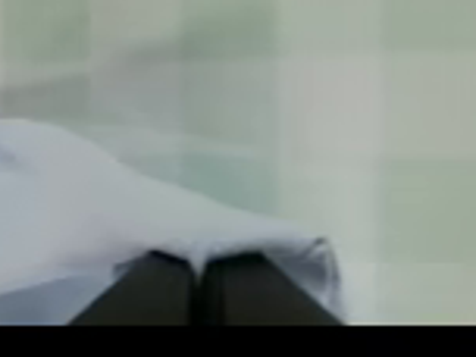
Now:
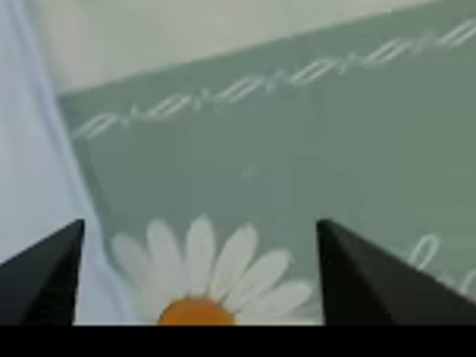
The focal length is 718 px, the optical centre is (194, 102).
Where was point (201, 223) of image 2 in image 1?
out of view
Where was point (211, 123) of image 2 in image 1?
out of view
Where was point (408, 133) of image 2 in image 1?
out of view
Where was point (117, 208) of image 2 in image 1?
out of view
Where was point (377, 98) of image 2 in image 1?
out of view
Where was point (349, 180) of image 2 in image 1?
out of view
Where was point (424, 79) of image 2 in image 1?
out of view
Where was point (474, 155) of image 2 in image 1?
out of view
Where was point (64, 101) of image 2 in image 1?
out of view
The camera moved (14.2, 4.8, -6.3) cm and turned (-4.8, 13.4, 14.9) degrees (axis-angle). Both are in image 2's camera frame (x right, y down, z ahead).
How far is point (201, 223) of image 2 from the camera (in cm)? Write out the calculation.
Match in image 1: out of view, so can't triangulate
Depth by eye: about 34.7 cm
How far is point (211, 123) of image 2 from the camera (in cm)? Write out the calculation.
Match in image 1: out of view, so can't triangulate
Depth by eye: about 34.6 cm
